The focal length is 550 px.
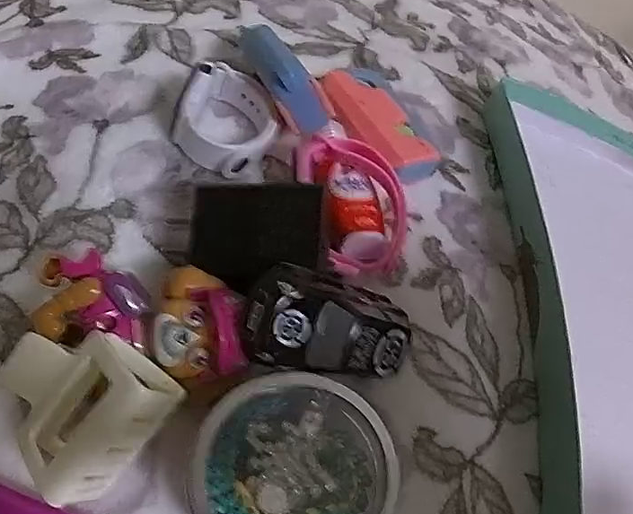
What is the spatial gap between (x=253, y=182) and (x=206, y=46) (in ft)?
0.30

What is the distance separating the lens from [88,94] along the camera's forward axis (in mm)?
231

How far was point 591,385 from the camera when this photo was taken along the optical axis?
0.22 metres

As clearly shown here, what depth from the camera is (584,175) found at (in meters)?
0.29

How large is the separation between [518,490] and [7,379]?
185mm

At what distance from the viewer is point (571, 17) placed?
0.41 m

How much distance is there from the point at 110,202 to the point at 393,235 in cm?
11.1

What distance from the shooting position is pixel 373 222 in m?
0.22

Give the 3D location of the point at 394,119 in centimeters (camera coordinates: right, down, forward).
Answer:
(3.9, -6.6, 25.7)

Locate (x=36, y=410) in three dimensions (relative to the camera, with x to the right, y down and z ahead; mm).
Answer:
(-86, 46, 149)

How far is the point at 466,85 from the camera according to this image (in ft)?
0.98

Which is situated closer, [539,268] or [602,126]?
[539,268]

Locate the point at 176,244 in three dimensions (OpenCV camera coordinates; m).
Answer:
(-0.051, -0.005, 0.198)

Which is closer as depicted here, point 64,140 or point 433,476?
point 433,476

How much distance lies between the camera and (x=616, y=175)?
0.984 ft

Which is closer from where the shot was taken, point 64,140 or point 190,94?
point 64,140

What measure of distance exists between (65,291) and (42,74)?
0.425 feet

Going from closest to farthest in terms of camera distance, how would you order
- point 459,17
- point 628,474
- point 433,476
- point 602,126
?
point 433,476, point 628,474, point 602,126, point 459,17

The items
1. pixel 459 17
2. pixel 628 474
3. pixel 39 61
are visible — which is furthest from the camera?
pixel 459 17

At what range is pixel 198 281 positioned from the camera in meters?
0.18

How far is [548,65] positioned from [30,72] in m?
0.32

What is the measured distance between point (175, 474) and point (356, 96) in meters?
0.19

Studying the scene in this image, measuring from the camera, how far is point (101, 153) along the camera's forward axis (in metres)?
0.21
